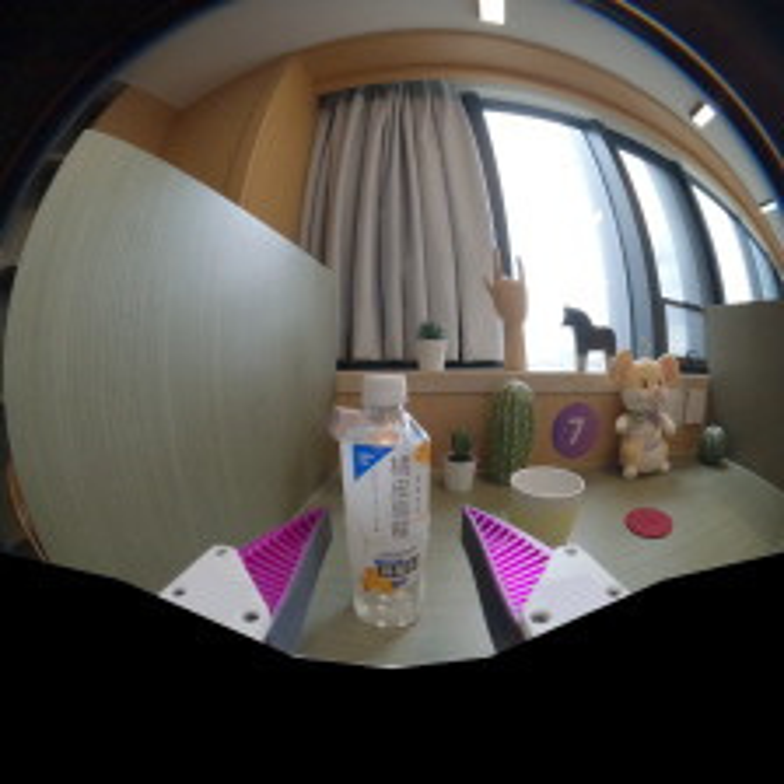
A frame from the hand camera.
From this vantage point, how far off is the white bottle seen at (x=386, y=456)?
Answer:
Maybe 184 mm.
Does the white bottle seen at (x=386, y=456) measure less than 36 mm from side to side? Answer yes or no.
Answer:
No
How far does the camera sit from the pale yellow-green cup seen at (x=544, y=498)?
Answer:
The depth is 279 mm.
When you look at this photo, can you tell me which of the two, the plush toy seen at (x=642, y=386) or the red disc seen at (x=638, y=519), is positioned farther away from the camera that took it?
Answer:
The farther one is the plush toy.
